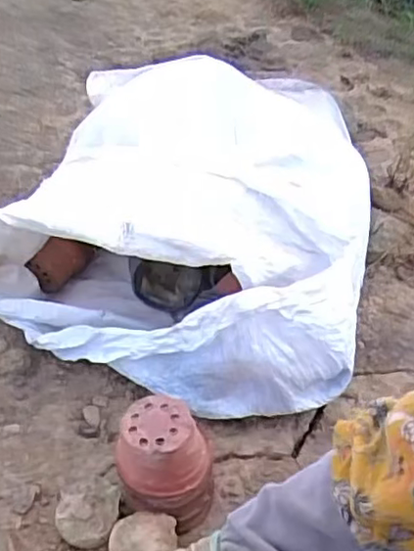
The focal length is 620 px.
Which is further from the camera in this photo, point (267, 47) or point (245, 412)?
point (267, 47)

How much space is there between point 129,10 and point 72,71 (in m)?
0.616

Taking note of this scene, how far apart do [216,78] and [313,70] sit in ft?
2.704

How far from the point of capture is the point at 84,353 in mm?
855

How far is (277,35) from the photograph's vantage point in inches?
80.86

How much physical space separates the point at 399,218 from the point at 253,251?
48.3 centimetres

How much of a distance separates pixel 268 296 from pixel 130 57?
1.559 metres

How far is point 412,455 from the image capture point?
306 millimetres

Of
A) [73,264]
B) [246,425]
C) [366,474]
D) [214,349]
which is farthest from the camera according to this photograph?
[73,264]

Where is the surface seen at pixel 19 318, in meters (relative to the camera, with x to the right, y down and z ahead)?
(-0.270, 0.062, 0.892)

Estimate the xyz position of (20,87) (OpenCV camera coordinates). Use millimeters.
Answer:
(-535, -537, 1784)

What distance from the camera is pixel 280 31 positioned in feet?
6.865

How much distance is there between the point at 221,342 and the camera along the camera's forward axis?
723 millimetres

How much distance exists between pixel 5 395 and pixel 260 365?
37.8 centimetres

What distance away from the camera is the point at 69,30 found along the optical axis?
2.142m

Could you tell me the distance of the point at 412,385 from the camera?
2.943 ft

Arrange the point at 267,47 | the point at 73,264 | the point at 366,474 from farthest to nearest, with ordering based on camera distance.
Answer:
the point at 267,47
the point at 73,264
the point at 366,474

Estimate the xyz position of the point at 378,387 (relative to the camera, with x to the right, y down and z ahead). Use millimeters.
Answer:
(242, 158, 881)

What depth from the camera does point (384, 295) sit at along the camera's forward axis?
1038mm

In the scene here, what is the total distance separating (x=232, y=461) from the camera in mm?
783

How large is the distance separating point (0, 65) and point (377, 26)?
3.950 feet

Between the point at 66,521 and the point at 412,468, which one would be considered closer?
the point at 412,468

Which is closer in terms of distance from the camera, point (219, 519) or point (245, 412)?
point (219, 519)
